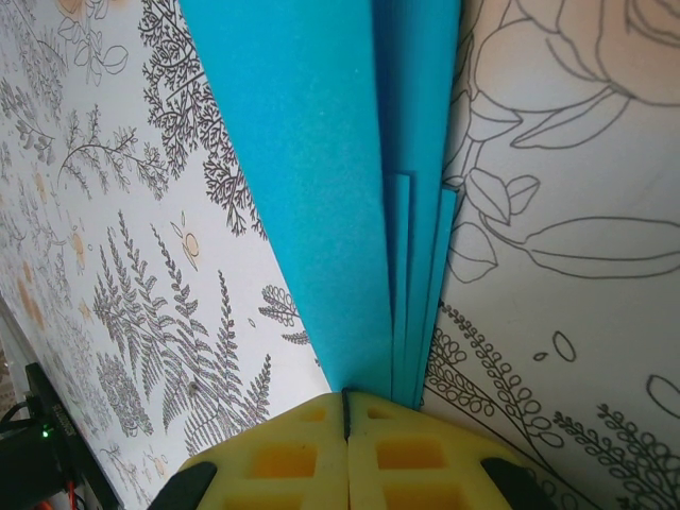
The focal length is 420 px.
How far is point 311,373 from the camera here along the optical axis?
0.335ft

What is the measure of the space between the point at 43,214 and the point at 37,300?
11.9cm

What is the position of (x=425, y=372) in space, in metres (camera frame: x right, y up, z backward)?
(0.015, -0.022, -0.078)

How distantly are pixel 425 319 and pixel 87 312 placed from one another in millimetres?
229

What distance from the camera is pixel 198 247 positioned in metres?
0.127

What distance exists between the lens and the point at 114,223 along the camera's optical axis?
0.565 ft

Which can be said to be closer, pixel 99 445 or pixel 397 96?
pixel 397 96

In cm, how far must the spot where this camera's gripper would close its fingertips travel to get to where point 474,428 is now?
3.0

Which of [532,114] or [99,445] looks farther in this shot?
[99,445]

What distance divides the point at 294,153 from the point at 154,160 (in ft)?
0.273

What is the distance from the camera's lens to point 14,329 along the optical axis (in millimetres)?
471

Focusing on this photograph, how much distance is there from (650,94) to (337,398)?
0.071 metres

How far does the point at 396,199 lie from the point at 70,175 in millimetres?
193

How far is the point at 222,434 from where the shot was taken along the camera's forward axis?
146 millimetres

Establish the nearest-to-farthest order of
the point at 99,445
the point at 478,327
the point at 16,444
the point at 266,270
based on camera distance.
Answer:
the point at 478,327 < the point at 266,270 < the point at 99,445 < the point at 16,444

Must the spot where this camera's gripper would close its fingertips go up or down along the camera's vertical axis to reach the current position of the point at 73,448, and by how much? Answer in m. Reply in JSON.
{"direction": "down", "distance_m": 0.124}

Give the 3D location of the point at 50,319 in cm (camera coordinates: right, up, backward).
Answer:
(-22.3, -4.9, -31.3)

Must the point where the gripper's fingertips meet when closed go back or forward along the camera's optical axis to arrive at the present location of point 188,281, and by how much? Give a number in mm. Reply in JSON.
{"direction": "forward", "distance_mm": 43}

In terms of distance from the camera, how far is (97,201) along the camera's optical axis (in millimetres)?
180

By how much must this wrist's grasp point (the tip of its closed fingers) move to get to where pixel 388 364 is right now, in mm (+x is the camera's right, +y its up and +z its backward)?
(8, 14, 13)

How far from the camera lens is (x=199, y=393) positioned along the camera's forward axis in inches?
5.99

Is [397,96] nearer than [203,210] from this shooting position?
Yes

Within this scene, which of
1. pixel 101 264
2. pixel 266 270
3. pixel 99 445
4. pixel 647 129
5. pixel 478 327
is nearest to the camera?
pixel 647 129

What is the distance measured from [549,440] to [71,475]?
16.40 inches

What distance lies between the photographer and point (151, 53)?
119 mm

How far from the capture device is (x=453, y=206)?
65 millimetres

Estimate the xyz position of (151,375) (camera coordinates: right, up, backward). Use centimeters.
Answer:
(-8.6, -5.4, -18.4)
